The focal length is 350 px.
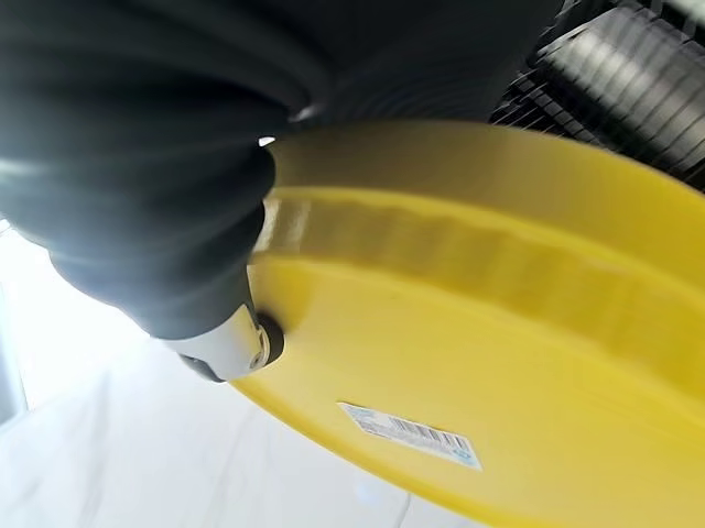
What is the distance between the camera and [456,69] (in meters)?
0.08

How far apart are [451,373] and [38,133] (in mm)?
98

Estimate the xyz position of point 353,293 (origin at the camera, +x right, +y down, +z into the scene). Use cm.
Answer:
(0.4, 0.3, 8.5)

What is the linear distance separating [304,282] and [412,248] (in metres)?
0.04

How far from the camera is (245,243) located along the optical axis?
0.220ft

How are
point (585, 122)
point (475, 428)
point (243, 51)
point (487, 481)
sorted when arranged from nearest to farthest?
point (243, 51), point (475, 428), point (487, 481), point (585, 122)

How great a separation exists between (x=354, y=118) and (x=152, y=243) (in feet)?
0.17

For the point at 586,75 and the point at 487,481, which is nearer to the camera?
the point at 487,481

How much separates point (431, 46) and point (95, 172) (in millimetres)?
73

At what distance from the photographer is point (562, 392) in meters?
0.08

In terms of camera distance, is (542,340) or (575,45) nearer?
(542,340)

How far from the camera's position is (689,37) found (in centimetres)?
50.0

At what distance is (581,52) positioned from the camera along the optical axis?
51.5 centimetres

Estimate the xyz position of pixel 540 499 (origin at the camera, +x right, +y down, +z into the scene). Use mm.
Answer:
(81, 87, 138)

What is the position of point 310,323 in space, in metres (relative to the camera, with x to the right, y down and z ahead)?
(-0.008, 0.013, 0.108)

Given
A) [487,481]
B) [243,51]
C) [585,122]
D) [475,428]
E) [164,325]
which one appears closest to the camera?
[243,51]

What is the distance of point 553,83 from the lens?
1.661ft

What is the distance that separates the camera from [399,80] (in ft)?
0.26

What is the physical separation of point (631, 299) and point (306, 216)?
2.24 inches

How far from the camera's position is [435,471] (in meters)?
0.17

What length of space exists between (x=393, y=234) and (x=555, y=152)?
0.106ft

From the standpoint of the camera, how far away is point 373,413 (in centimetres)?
14.4

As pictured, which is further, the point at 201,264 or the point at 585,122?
the point at 585,122
